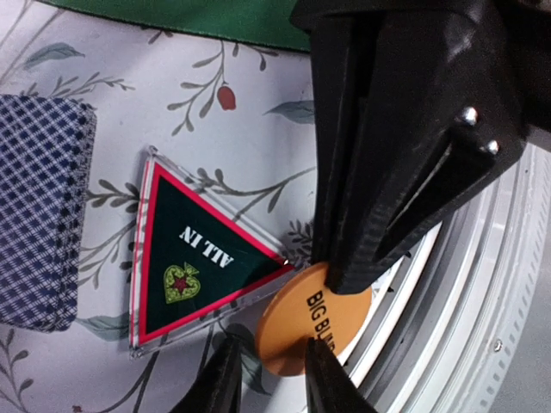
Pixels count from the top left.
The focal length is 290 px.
is the surface at (77, 393) closer than 6.3 inches to the camera
Yes or no?

yes

Is there an orange marker disc in this image? Yes or no?

yes

